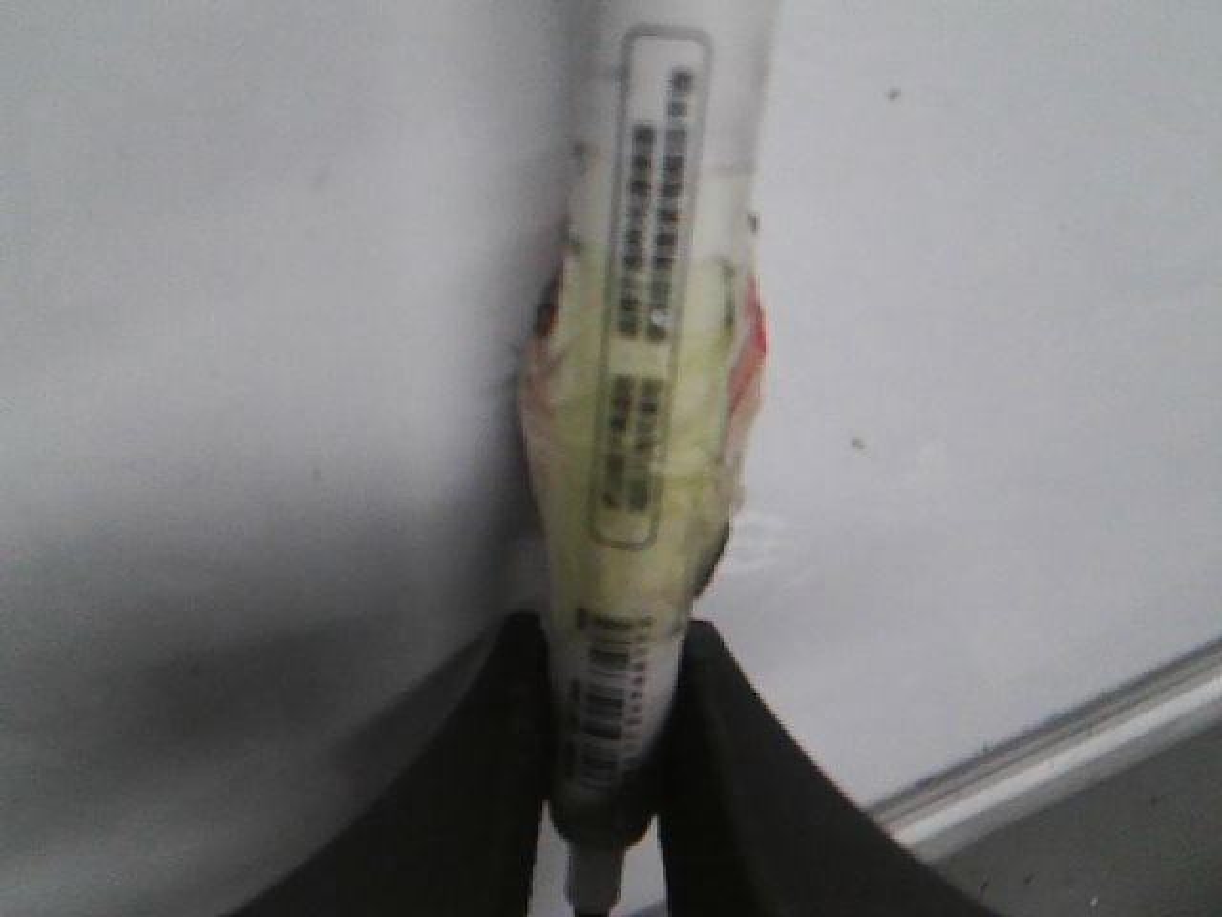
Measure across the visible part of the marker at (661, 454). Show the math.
Physical size ≈ 2.1 cm
Opposite edges: (523, 430), (739, 468)
Size in pixels = √((739 − 523)² + (468 − 430)²) = 219 px
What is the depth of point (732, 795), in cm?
7.7
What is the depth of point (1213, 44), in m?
0.11
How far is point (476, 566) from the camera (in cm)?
11.2
